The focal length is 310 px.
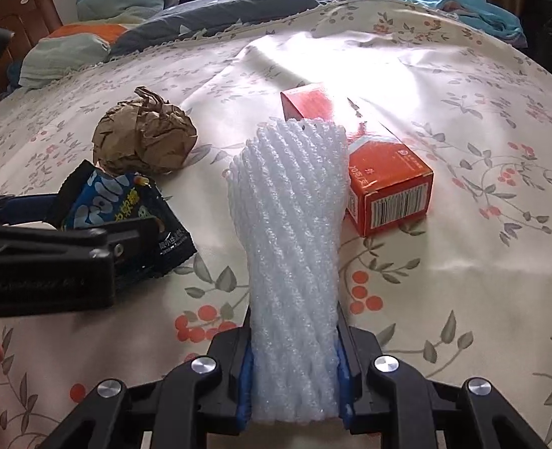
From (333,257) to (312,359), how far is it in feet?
0.12

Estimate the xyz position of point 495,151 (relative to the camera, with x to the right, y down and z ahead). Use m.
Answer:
(0.172, -0.059, 0.194)

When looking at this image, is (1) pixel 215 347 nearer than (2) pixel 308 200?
Yes

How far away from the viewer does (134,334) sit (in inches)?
5.09

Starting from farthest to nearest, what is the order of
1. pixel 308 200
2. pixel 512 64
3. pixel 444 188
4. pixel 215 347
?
pixel 512 64 → pixel 444 188 → pixel 308 200 → pixel 215 347

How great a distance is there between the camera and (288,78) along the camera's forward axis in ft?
1.02

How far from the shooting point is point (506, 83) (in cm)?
30.3

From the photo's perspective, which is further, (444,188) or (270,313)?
(444,188)

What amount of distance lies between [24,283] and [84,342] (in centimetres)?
6.5

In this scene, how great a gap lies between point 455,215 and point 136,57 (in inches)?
31.76

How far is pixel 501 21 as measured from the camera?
18.67 inches

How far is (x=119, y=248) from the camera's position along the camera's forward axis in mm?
121

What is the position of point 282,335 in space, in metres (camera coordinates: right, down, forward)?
(0.002, 0.031, 0.084)

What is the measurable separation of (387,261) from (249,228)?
69 millimetres

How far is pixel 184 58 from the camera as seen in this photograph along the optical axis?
510 millimetres

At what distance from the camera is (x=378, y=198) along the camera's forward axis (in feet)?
0.45

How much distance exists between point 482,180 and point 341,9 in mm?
491

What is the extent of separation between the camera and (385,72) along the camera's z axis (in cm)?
31.9

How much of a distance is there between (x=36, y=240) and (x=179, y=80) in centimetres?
37.9

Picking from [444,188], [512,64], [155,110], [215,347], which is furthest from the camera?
[512,64]

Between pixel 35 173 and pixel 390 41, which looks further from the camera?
pixel 390 41

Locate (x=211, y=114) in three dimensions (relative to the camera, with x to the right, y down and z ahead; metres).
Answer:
(-0.062, -0.104, 0.277)

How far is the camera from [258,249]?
105 millimetres
